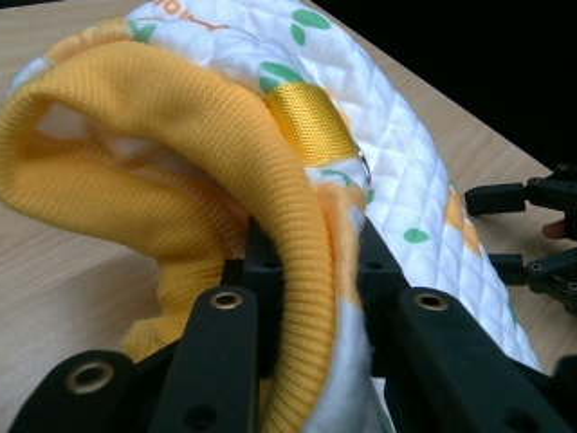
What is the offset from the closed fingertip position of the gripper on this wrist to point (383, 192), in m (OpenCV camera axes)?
(0.028, -0.016, 0.020)

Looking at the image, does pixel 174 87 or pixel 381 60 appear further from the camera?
pixel 381 60

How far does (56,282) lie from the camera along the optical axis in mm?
205

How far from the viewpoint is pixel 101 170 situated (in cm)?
11.4

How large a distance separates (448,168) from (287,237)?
1.013ft

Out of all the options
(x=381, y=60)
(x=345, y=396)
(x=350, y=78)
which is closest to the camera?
(x=345, y=396)

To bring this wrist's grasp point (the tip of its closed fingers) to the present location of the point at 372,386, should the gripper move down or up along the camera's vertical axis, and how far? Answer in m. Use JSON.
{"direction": "down", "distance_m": 0.027}

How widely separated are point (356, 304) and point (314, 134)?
0.136ft

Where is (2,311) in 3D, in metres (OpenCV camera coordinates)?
(-0.144, 0.048, 0.188)

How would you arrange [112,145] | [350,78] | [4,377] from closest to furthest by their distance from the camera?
[112,145], [350,78], [4,377]

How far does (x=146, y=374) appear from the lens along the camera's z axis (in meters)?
0.064

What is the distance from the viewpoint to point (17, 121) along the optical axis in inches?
3.61

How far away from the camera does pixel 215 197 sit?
0.122 meters

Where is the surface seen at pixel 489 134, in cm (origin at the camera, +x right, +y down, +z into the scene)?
(20.3, -8.3, 40.6)

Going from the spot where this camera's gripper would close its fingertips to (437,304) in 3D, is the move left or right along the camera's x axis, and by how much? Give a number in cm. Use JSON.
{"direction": "right", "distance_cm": 2.4}

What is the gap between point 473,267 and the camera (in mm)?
141

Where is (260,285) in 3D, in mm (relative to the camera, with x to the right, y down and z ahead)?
(-6, 14, 80)

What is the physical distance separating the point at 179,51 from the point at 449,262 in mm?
102

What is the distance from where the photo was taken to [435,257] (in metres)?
0.123

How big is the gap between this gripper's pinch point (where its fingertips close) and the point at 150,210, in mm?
46

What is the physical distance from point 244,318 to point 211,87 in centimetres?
5.4

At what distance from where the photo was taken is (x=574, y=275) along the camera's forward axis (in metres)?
0.232

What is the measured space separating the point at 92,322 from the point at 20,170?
0.121 meters

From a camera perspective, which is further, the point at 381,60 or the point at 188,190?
the point at 381,60

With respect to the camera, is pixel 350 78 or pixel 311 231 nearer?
pixel 311 231

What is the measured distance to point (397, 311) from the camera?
0.243ft
